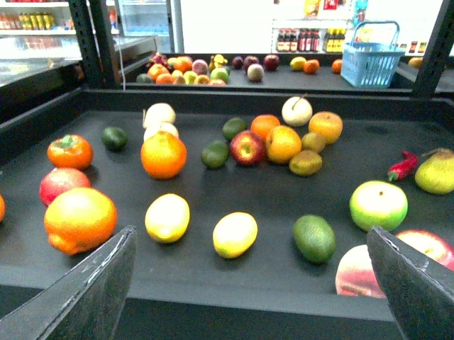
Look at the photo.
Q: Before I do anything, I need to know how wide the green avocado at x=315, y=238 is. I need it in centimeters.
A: 5.9
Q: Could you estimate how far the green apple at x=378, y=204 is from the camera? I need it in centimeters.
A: 44.4
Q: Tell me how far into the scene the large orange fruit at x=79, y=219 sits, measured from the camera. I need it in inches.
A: 15.6
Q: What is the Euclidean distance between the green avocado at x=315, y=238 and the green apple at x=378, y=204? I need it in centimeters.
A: 12.8
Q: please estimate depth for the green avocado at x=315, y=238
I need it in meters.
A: 0.404
